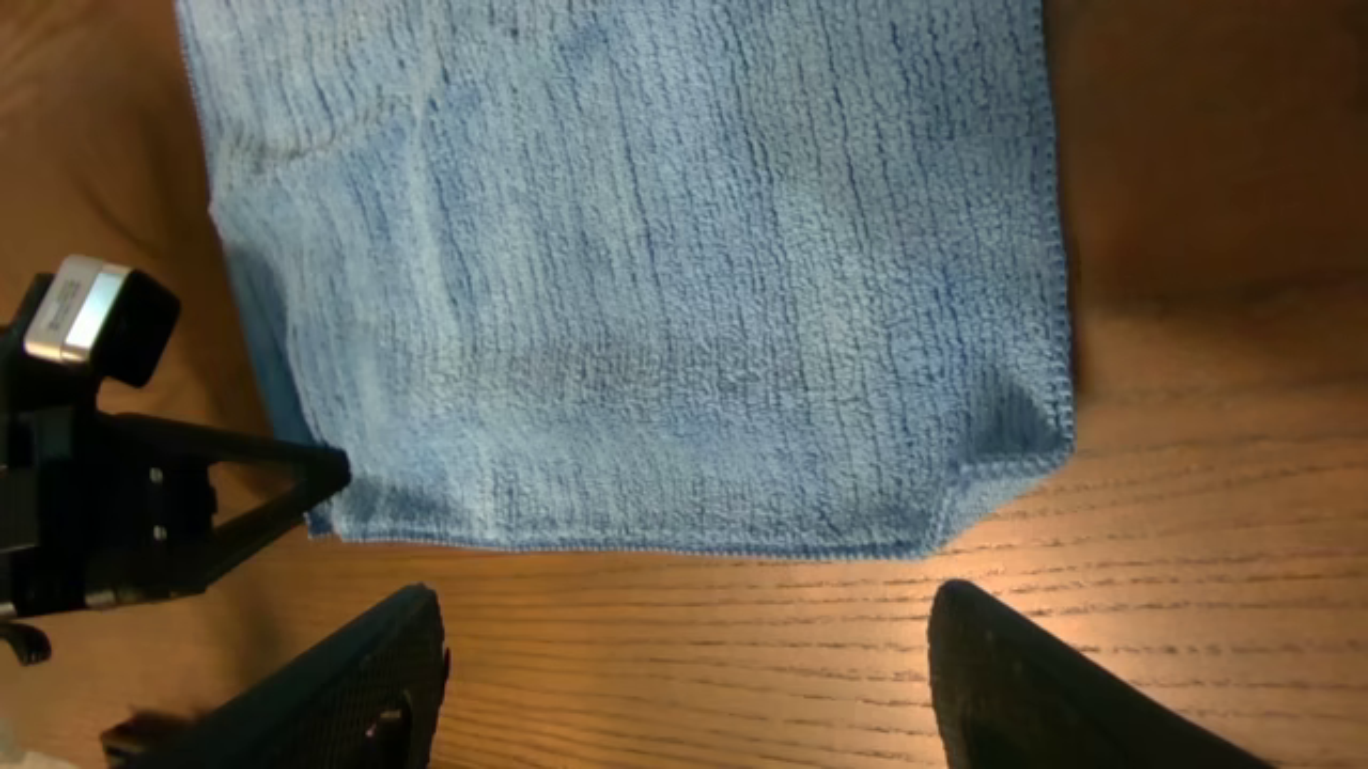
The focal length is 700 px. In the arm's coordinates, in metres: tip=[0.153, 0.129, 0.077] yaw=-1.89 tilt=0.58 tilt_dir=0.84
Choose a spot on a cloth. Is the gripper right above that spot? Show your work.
Cloth: at (644, 246)
Where the gripper would land: (869, 460)
Offset right in the image ≈ -0.065 m
Offset up in the image ≈ 0.051 m
Image right, in the arm's axes = (cos(yaw), sin(yaw)) = (cos(-1.89), sin(-1.89)) = (-0.314, -0.949)
Image up, in the arm's axes = (-sin(yaw), cos(yaw)) = (0.949, -0.314)
Move = offset right × image right + offset up × image up = -0.065 × (-0.314, -0.949) + 0.051 × (0.949, -0.314) = (0.069, 0.046) m
New position = tip + move = (0.153, 0.129) + (0.069, 0.046) = (0.222, 0.175) m
Distance to move = √(0.069² + 0.046²) = 0.083 m
Lined up (within 0.02 m)? 0.083 ≥ 0.02, so no
